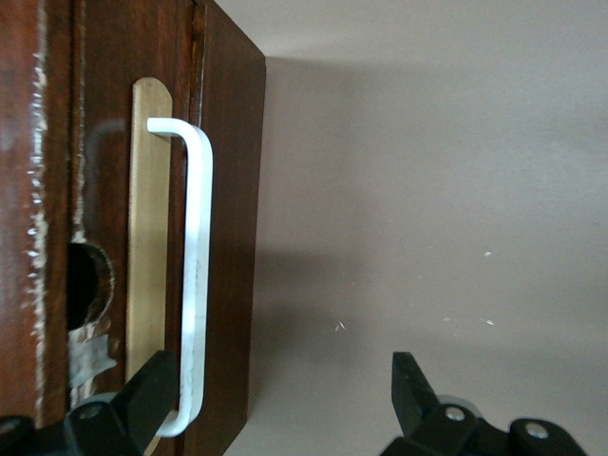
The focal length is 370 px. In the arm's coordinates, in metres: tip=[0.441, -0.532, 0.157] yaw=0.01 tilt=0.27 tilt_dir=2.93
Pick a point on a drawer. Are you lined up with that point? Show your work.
Drawer: at (143, 257)
Going straight down, the gripper lands at: (344, 296)
Offset right in the picture ≈ -0.078 m
Offset up in the picture ≈ 0.050 m
Picture right, in the arm's axes = (cos(yaw), sin(yaw)) = (cos(0.01), sin(0.01)) = (1.000, 0.010)
Picture up, in the arm's axes = (-sin(yaw), cos(yaw)) = (-0.010, 1.000)
Move = offset right × picture right + offset up × picture up = -0.078 × (1.000, 0.010) + 0.050 × (-0.010, 1.000) = (-0.079, 0.049) m
Target = tip + move = (0.441, -0.532) + (-0.079, 0.049) = (0.362, -0.483) m
Length of the move = √((-0.079)² + 0.049²) = 0.093 m
Lined up (within 0.02 m)? 0.093 ≥ 0.02, so no
